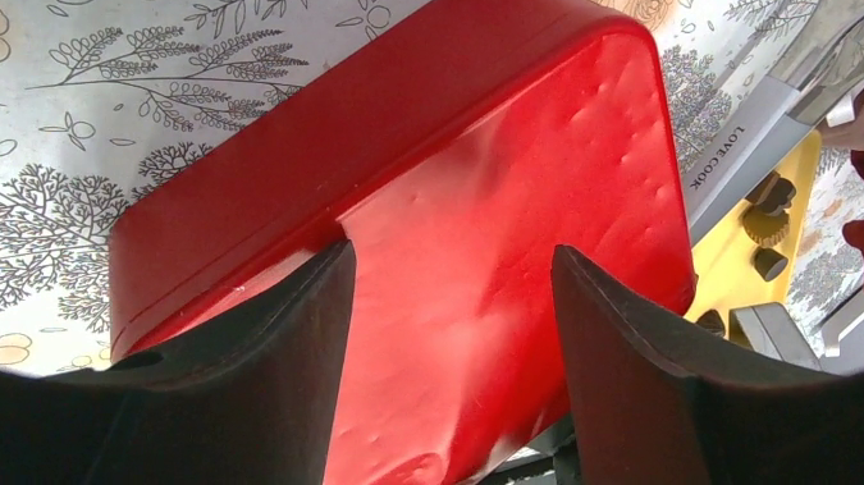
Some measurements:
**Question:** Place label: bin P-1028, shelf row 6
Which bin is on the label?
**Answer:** Bin P-1028

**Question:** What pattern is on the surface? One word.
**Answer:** Botanical

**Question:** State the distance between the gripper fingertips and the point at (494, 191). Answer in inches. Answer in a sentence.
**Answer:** It measures 0.9 inches.

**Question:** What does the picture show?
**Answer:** A gripper's two dark fingers are over a glossy red object on a plant-patterned surface, with a box and a yellow item nearby.

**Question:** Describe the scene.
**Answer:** A large, shiny red object with rounded edges lies on a surface with a botanical print, with two dark gripper fingers in front of it. To the right are a grey and white box reading "LOVE COOK" and a yellow tray-like item holding small dark round pieces. Part of a hand with dark red nails shows at the right edge.

